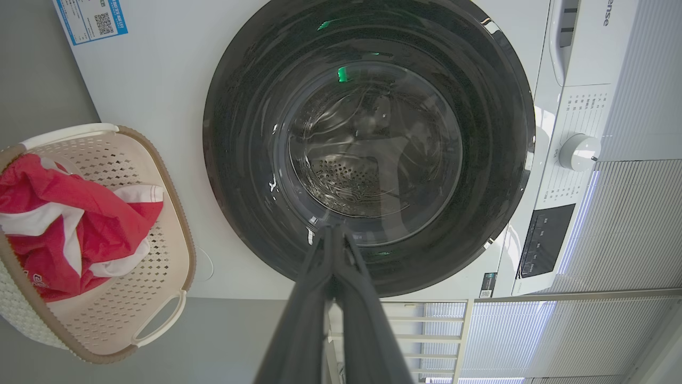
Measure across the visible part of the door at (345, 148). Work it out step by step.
True span ≈ 42.3 cm
Edges: (204, 148), (527, 148)
Span in the image = 527 - 204 = 323 px
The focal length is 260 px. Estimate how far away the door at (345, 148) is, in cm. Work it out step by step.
Distance from the camera = focal length · true span / span in the image = 260 · 42.3 / 323 = 34.0 cm
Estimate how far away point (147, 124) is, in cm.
38.7
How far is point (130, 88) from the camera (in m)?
0.367
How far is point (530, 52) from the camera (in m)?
0.298
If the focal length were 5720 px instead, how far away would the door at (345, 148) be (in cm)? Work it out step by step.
Distance from the camera = focal length · true span / span in the image = 5720 · 42.3 / 323 = 749.1 cm
